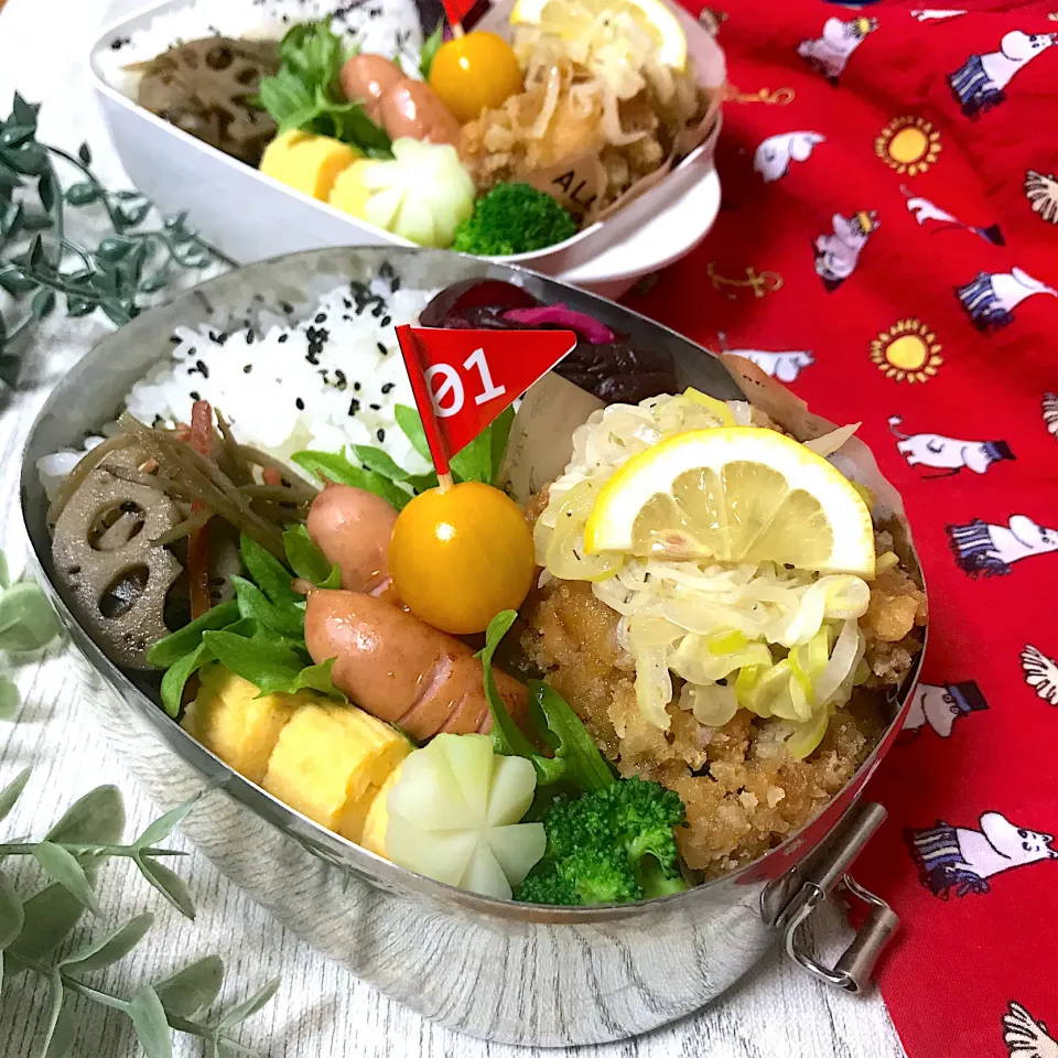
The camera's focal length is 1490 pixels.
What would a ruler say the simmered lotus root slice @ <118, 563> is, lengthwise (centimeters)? Roughly 3.9 centimetres at its longest.
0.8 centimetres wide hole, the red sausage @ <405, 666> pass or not no
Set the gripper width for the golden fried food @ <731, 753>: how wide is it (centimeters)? Close to 6.8 centimetres.
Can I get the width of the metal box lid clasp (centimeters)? I'd put it at 2.5 centimetres.
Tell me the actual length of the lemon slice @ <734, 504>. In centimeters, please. Looks like 4.9 centimetres.
